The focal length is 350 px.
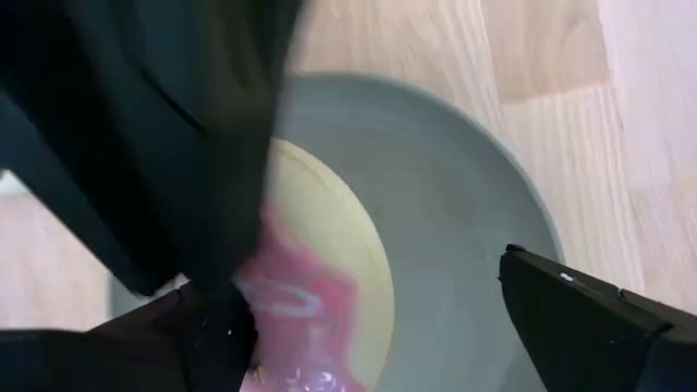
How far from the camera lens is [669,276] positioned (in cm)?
15.6

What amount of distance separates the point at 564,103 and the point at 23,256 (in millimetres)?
290

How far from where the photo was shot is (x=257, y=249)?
7.8 centimetres

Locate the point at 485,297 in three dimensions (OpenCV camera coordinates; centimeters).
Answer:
(6.1, 4.5, 15.9)

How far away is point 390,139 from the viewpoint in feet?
0.540

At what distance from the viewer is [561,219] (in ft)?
0.525

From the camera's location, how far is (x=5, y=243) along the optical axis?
0.636 ft

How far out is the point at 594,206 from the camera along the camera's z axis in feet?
0.519

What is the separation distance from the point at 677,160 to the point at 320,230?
0.169 m

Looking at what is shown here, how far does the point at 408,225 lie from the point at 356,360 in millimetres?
86

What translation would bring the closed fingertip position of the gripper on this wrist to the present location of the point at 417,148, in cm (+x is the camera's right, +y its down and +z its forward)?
(2.0, -4.1, 5.4)

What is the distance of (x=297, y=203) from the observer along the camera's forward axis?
8.1cm

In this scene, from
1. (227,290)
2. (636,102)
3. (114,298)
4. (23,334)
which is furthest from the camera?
(114,298)

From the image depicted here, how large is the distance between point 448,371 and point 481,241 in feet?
0.204

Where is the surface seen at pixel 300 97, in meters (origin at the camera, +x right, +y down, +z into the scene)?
(-0.024, -0.048, 0.168)

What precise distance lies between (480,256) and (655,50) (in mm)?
118

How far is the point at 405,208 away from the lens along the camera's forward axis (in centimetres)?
16.5

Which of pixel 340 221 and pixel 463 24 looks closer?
pixel 340 221

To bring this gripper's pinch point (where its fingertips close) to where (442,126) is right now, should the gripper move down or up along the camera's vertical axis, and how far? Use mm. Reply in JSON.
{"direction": "up", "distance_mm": 51}

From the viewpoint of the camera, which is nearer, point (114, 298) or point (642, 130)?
point (642, 130)

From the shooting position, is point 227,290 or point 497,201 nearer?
point 227,290

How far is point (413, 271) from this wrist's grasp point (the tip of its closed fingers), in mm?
62

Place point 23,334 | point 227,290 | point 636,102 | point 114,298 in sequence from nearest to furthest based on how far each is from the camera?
point 23,334
point 227,290
point 636,102
point 114,298

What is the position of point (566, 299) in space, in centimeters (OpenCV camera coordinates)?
(4.7, 2.2, 7.5)

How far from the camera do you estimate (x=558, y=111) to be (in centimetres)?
15.8

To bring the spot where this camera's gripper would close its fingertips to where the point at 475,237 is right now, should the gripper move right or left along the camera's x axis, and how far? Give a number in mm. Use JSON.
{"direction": "right", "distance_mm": 46}

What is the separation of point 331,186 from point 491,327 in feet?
0.381
